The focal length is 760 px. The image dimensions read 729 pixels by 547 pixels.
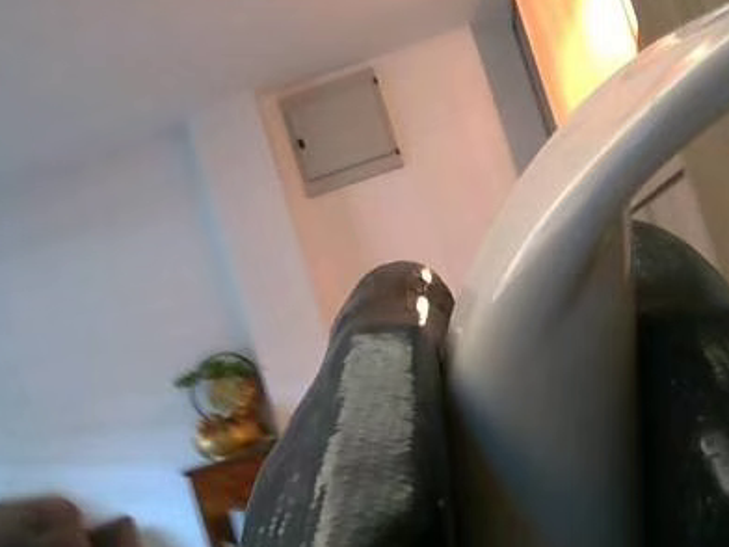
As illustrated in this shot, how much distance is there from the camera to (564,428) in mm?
65

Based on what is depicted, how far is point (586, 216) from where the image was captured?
6.0cm

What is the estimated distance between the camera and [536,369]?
0.063 m

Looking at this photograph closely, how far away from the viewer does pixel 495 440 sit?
6.6cm

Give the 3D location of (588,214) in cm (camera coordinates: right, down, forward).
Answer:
(1.8, -0.5, 6.0)

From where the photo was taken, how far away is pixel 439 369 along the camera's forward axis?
0.231ft

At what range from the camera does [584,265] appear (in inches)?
2.39

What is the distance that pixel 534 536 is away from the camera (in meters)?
0.068

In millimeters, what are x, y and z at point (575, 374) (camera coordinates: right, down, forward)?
(18, 9, 63)

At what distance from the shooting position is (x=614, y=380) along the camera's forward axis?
2.55 inches

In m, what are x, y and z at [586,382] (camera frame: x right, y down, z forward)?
(0.019, 0.009, 0.064)

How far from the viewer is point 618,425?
0.065 metres
